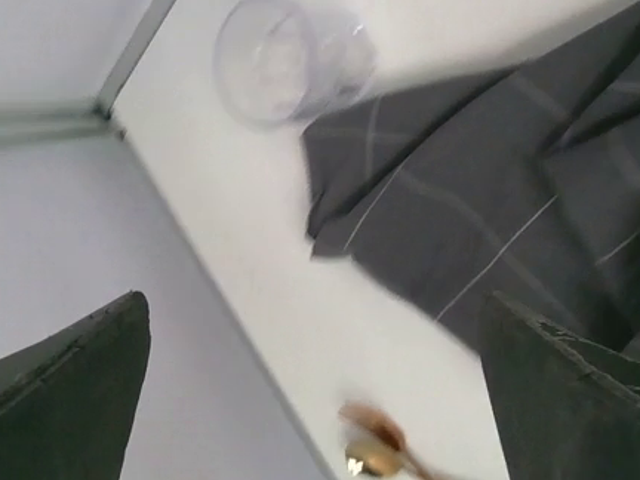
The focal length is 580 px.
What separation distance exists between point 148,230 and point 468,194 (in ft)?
1.27

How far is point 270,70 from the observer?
0.39m

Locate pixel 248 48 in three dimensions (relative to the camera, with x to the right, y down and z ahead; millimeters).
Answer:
(-49, -130, 389)

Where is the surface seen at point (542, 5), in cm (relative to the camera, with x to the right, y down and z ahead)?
(13.5, -14.2, 34.4)

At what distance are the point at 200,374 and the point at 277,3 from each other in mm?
373

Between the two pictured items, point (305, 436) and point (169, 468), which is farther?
point (305, 436)

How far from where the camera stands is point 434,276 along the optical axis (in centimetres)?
40.6

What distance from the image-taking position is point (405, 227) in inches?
15.68

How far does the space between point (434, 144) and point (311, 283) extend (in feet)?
0.60

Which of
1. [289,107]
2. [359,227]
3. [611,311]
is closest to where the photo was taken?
[611,311]

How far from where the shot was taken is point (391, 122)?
0.40 metres

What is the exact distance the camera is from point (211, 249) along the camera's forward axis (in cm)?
56.8

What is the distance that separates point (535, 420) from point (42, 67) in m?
0.57

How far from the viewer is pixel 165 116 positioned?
564 millimetres

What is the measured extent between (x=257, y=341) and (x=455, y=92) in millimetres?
309

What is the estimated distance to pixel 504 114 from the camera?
0.35m

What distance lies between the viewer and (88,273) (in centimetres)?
56.1

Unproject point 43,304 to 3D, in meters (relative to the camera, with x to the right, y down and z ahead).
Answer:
(-0.249, 0.058, 0.517)

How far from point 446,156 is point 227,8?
0.25 m

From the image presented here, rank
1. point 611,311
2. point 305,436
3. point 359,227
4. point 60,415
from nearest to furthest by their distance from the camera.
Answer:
point 60,415 → point 611,311 → point 359,227 → point 305,436

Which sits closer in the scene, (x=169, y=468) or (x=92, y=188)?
(x=169, y=468)

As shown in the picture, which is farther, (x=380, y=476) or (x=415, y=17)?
(x=380, y=476)

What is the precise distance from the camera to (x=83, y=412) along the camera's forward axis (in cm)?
10.7
